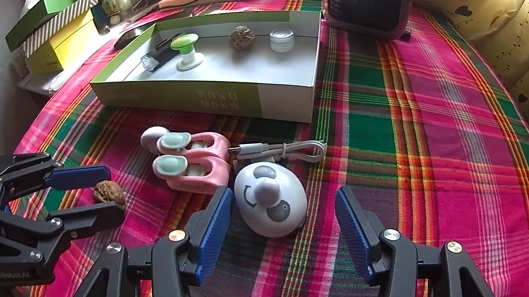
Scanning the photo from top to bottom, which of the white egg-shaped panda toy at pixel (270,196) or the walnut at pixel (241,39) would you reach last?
the white egg-shaped panda toy
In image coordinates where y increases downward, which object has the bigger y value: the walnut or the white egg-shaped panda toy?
the white egg-shaped panda toy
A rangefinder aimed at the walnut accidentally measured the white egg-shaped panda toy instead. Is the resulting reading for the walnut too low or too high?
too low
